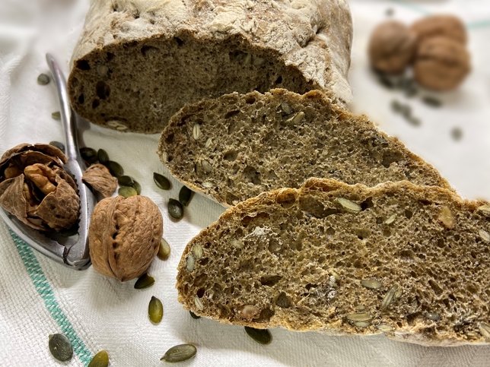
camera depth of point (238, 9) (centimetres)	30.1
